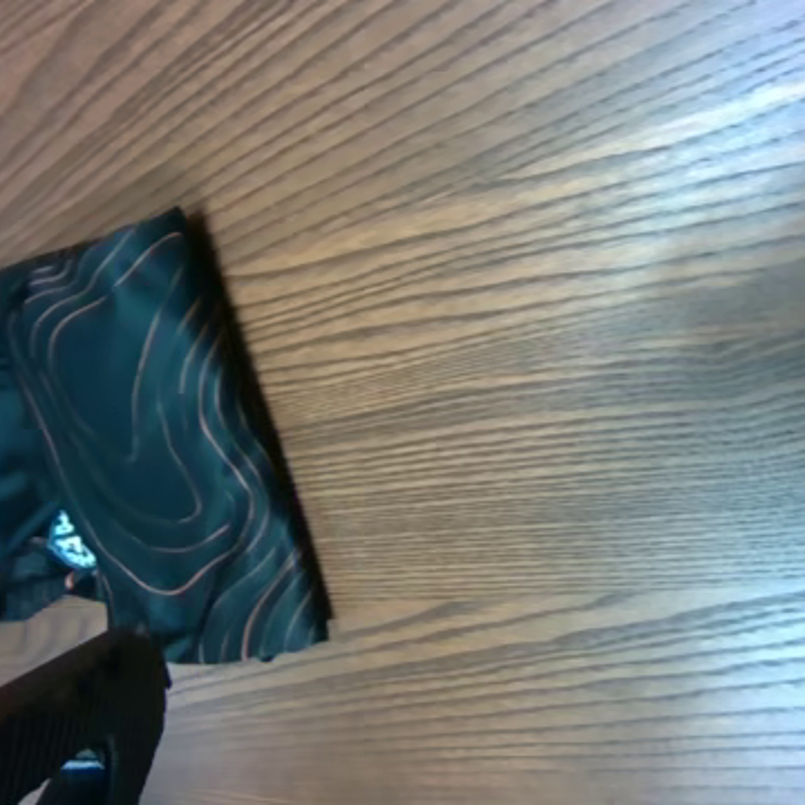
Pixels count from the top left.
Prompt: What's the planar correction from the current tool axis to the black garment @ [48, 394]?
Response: You'd move 20.9 cm left and 6.4 cm down.

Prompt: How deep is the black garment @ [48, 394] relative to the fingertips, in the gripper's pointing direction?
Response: 22.8 cm in the pointing direction.

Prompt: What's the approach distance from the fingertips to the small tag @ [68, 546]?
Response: About 23.9 cm.

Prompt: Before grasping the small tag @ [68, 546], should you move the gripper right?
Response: nope

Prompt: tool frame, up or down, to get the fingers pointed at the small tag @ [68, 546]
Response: Shift down.

